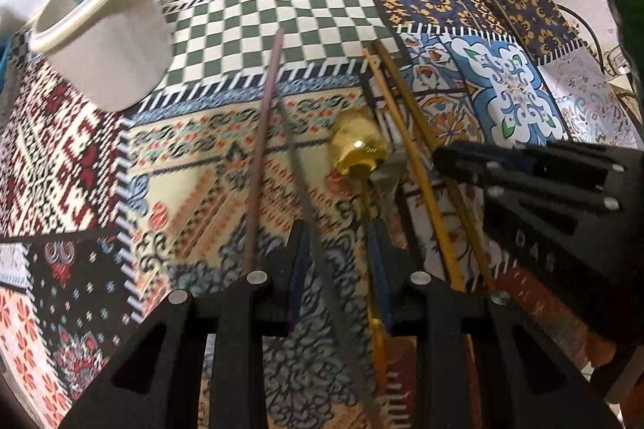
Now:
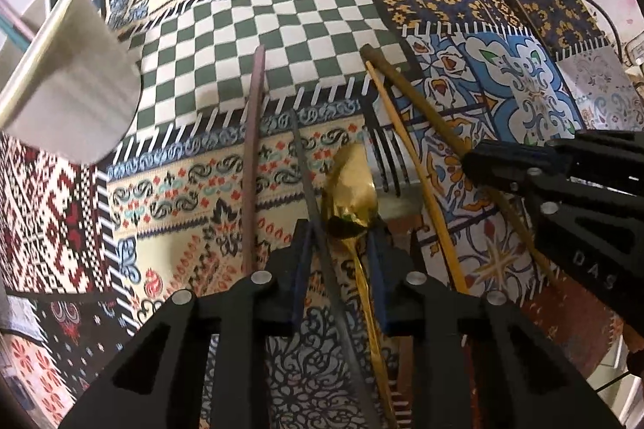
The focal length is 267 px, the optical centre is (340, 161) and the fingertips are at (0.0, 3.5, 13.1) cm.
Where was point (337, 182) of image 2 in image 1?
[332, 141]
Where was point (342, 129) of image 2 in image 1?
[343, 96]
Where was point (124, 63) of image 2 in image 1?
[164, 30]
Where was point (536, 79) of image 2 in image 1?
[516, 77]
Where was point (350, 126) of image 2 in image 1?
[349, 95]
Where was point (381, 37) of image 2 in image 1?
[379, 32]
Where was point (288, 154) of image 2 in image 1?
[297, 111]
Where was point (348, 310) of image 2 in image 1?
[338, 249]
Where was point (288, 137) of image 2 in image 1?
[298, 98]
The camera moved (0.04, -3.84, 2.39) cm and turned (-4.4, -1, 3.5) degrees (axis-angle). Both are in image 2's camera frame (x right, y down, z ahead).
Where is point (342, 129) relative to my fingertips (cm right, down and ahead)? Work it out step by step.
Same point in image 1: (343, 96)
Lens distortion: small
With the camera's turn undone = (343, 96) rotated by (4.4, 1, -3.5) degrees = (343, 74)
Parallax in y = 74 - 129 = -55 px
Pixels from centre = 74 - 161 = -87 px
Depth = (focal length * move down - pixels from centre * move ahead) / parallax = (267 * (-3.84) - (-87) * 2.39) / (-55) = (-1025.28 - (-207.93)) / (-55) = -817.35 / (-55) = 14.9 cm
Right of the camera = (x - centre x) * depth / focal length = (342 - 340) * 14.9 / 267 = 0.1 cm
Down from the camera = (y - centre y) * depth / focal length = (129 - 161) * 14.9 / 267 = -1.8 cm
Offset = (right, down, depth) - fingertips = (0.1, -1.8, 14.9) - (0.0, 3.5, 13.1) = (0.1, -5.3, 1.8) cm
Would closing now pinch that exact spot? no
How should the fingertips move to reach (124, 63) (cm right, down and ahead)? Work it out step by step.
Same point in image 1: (164, 30)
Lens distortion: too large to triangulate
Estimated depth ~ 11.3 cm
Right of the camera ~ -13.0 cm
Down from the camera ~ -5.9 cm
Offset = (right, down, depth) - fingertips = (-13.0, -5.9, 11.3) - (0.0, 3.5, 13.1) = (-13.0, -9.4, -1.8) cm
Would closing now pinch that exact spot? no
